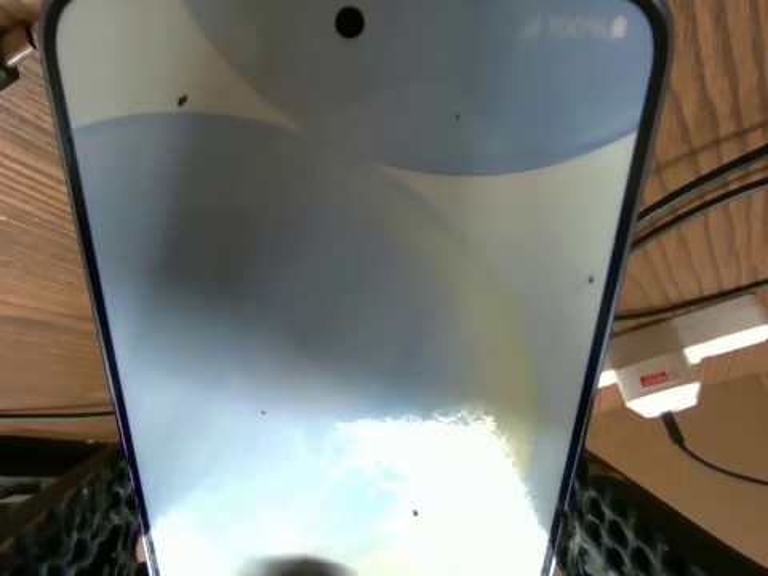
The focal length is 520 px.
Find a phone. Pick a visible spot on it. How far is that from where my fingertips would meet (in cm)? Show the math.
Where the fingertips would meet: pixel (354, 473), depth ≈ 9.5 cm
Phone: pixel (356, 162), depth ≈ 6.4 cm
Forward = object depth - fingertip depth = 6.4 - 9.5 = -3.1 cm
Right of the fingertips ≈ 0.0 cm
Down from the fingertips ≈ -4.9 cm
Total distance = sqrt(forward^2 + right^2 + down^2) = sqrt((-3.1)^2 + 0.0^2 + (-4.9)^2) = 5.8 cm
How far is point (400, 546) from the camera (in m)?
0.087
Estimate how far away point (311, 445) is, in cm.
8.0
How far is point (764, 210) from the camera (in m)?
0.245
